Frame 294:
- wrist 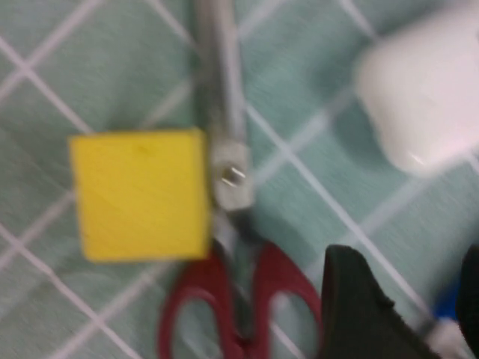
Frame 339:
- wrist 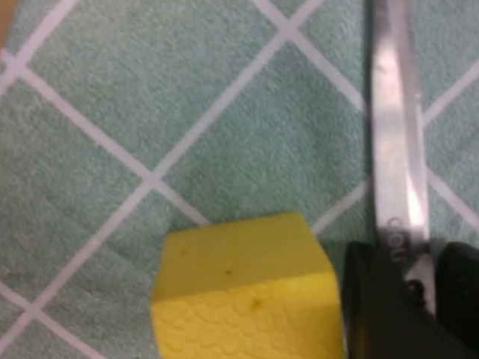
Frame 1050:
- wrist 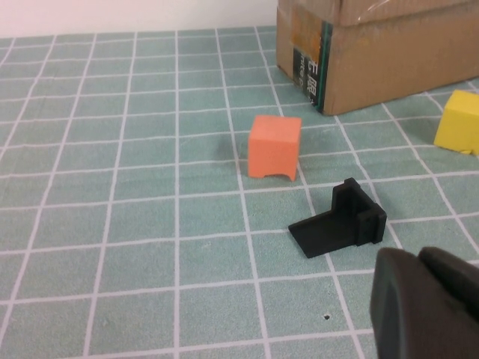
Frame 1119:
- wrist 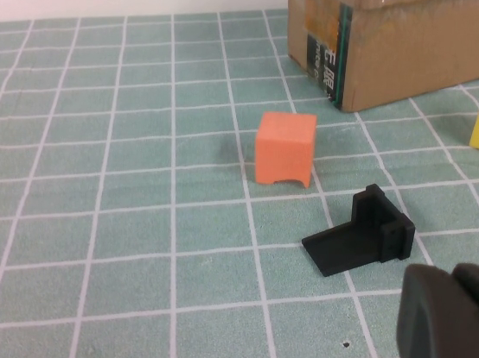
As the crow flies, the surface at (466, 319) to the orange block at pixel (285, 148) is 252mm.
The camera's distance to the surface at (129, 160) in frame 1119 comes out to 378mm.
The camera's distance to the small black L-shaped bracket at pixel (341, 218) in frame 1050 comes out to 309mm.
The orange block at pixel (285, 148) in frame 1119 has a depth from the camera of 331mm.
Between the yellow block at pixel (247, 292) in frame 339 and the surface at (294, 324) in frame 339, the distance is 10mm.
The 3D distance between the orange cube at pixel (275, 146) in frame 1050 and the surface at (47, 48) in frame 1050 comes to 356mm.
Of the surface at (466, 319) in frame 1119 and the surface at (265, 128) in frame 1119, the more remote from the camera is the surface at (265, 128) in frame 1119.
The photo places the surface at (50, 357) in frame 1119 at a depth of 257mm.
